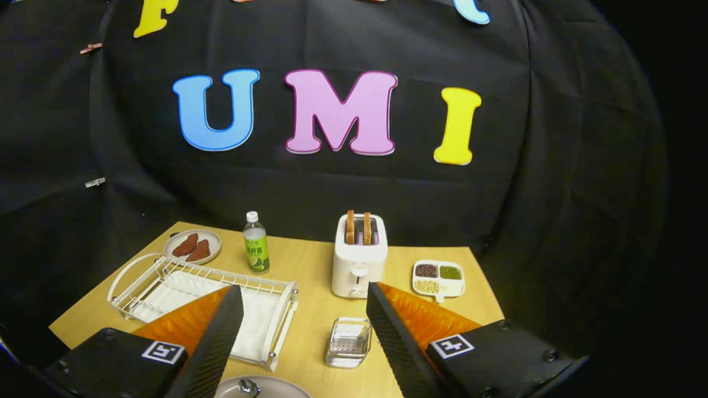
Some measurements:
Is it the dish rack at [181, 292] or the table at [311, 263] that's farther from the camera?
The table is the farther one.
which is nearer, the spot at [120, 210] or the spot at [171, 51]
Should be the spot at [171, 51].
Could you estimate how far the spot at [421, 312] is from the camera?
That's 0.112 metres.
